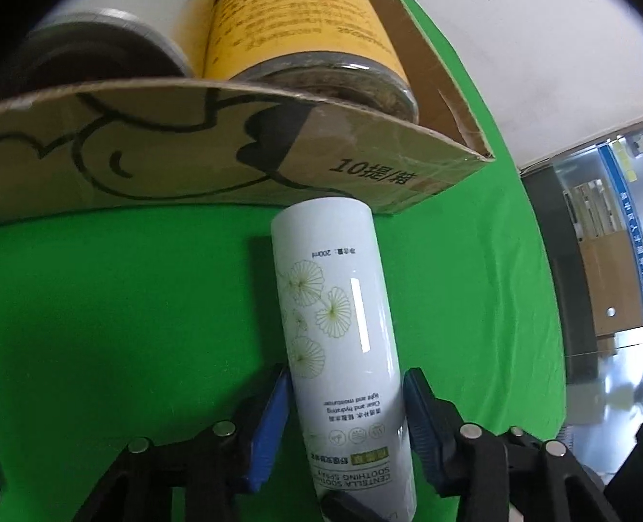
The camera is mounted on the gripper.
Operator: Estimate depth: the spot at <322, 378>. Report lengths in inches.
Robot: 4.1
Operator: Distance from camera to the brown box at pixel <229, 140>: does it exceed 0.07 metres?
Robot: yes
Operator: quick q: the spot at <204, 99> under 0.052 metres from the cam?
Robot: no
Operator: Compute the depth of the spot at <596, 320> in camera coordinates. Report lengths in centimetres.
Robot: 132.6
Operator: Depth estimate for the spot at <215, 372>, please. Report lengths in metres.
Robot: 0.120
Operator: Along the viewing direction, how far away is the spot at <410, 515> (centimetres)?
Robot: 9.1
